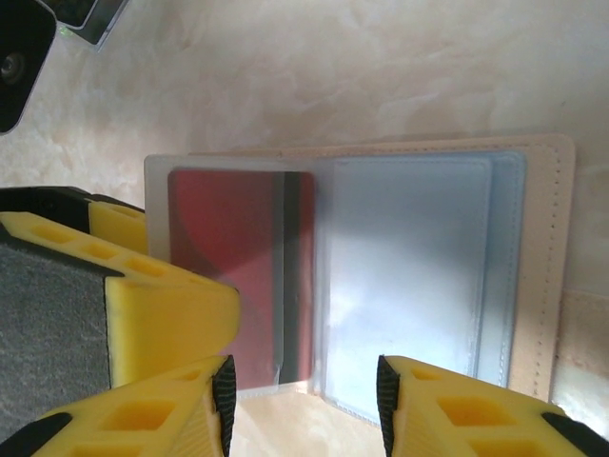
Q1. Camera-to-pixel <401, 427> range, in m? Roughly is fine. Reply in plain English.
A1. 0.08 m or so.

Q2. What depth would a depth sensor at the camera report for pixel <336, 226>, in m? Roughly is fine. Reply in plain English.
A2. I'd say 0.14 m.

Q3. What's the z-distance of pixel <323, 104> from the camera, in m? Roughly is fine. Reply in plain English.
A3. About 0.15 m.

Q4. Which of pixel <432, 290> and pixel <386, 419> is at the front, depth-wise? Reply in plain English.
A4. It looks like pixel <386, 419> is nearer.

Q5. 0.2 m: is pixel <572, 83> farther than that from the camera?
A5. No.

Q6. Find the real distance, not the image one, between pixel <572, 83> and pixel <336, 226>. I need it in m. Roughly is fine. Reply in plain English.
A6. roughly 0.08 m

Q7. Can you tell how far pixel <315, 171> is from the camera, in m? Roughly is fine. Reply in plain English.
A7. That's 0.15 m.

